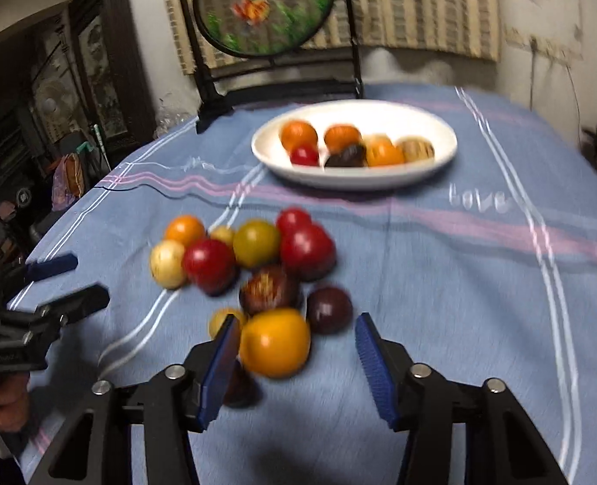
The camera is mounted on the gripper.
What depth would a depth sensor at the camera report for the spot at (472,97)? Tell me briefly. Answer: 422 mm or so.
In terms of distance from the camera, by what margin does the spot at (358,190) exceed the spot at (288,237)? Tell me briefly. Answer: The spot at (358,190) is 73 mm farther back.
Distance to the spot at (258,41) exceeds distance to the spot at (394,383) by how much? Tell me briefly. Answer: Around 357 mm, I think.
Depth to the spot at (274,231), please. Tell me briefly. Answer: It's about 192 mm away.
